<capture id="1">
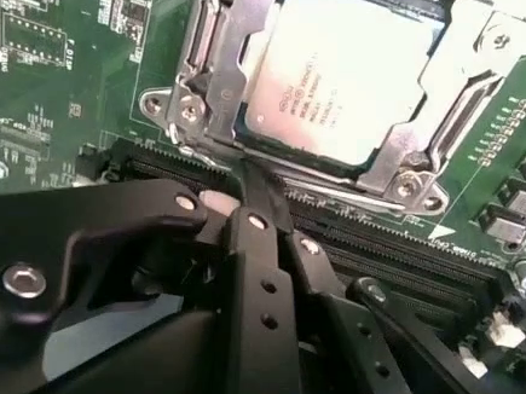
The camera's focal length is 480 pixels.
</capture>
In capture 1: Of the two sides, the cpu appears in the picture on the right.
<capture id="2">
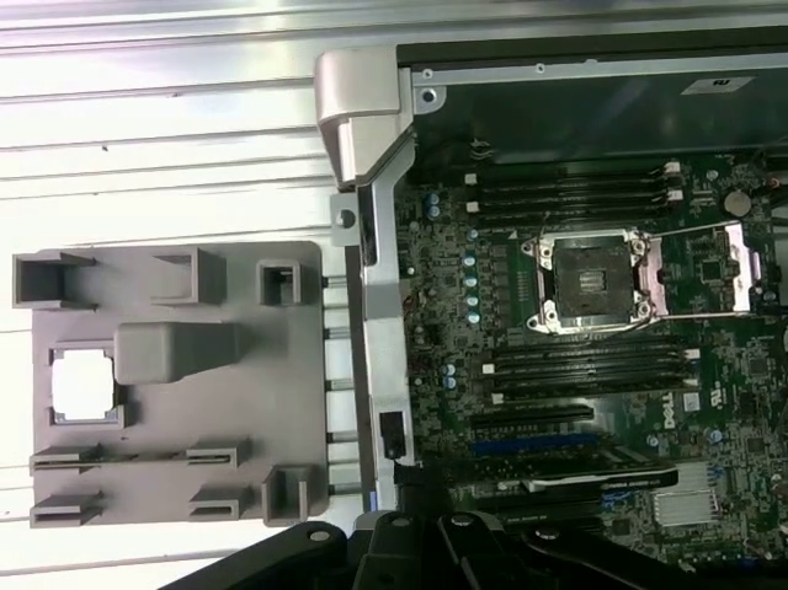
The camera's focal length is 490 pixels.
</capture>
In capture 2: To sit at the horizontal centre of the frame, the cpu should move right.
